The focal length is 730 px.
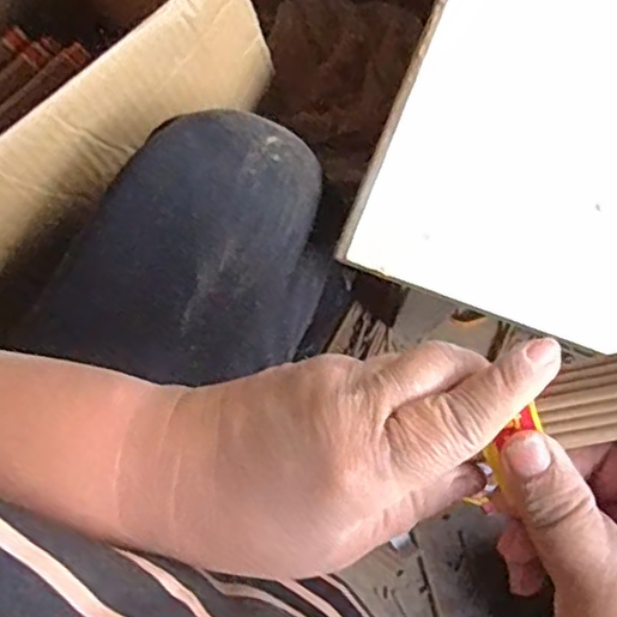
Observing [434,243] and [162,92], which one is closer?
[434,243]

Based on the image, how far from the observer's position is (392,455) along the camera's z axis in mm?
208

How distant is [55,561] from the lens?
20.8cm

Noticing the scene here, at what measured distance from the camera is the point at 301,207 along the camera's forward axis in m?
0.424

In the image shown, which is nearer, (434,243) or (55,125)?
(434,243)

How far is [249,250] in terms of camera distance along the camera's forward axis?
0.408 m

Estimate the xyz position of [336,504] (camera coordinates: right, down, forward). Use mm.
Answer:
(8, 55, 205)

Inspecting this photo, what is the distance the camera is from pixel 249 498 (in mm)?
216

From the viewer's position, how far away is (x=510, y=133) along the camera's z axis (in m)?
0.422

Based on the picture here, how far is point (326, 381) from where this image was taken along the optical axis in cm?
22.5

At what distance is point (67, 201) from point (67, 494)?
31.6 cm

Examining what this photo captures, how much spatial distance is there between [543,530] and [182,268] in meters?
0.250

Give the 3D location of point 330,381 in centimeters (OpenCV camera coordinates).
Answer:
(0.7, 2.2, 22.4)

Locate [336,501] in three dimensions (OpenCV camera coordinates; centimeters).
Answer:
(0.8, 5.4, 20.4)

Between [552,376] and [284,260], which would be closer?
[552,376]

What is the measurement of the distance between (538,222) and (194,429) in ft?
0.830

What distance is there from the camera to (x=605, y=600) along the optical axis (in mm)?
194

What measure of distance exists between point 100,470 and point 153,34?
332mm

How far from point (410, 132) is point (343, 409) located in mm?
252

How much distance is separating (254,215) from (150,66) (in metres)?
0.151

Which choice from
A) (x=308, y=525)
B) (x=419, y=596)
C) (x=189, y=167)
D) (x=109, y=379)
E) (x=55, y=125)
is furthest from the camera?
(x=419, y=596)

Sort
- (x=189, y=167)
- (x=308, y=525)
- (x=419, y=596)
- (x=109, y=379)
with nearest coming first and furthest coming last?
(x=308, y=525)
(x=109, y=379)
(x=189, y=167)
(x=419, y=596)

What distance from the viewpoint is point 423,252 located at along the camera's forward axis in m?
0.403
